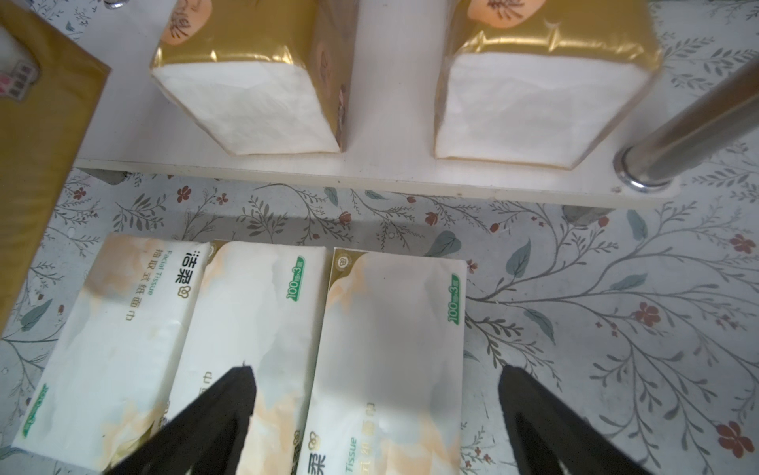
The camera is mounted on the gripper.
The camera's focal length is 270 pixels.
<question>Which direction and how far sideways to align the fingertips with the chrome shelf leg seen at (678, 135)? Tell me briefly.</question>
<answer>Best guess: 14.6 centimeters right.</answer>
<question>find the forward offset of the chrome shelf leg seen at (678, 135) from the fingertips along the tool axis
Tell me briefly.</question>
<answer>The chrome shelf leg seen at (678, 135): 7.4 centimeters.</answer>
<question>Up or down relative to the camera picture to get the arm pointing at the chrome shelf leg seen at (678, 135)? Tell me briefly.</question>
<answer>Go up.</answer>
